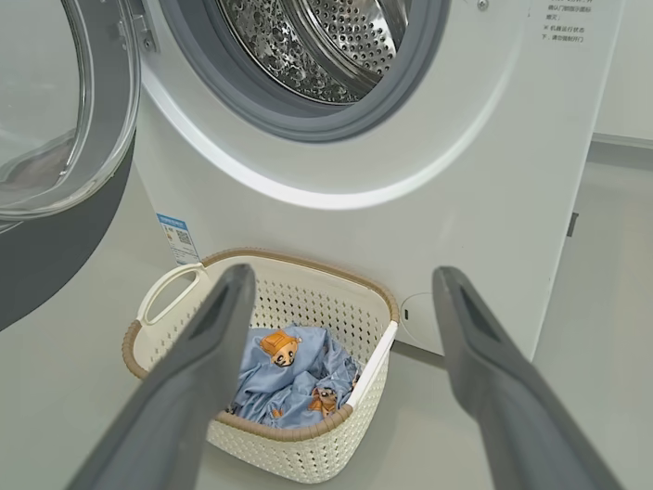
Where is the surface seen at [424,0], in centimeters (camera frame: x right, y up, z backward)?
(8.0, 20.1, -38.4)

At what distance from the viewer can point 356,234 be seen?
53.1 centimetres

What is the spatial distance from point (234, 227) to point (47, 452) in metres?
0.374

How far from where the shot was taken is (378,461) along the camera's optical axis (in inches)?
19.83

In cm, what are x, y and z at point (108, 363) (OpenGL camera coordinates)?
(-32.8, -17.6, -67.2)

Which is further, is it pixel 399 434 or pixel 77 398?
pixel 77 398

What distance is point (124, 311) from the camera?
76.3cm

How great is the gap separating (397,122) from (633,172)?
2.443ft

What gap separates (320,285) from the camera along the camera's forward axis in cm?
58.3

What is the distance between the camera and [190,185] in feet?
2.052

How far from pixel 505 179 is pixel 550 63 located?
10.1 centimetres

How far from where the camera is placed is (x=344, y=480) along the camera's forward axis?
1.614ft

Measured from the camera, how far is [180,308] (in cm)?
57.4

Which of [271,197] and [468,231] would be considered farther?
[271,197]

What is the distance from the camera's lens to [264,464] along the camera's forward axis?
47.7 centimetres

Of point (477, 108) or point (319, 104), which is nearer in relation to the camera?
point (477, 108)

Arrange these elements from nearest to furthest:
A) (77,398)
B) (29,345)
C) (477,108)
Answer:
(477,108), (77,398), (29,345)

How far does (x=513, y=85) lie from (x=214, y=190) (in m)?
0.385

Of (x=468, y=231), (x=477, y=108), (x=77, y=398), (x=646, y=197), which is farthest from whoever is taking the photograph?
(x=646, y=197)

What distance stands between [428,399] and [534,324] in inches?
6.49

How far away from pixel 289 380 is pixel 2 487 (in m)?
0.376

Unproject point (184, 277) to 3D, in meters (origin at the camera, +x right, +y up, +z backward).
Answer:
(-0.184, -0.042, -0.588)

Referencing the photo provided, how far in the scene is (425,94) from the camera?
42.9cm
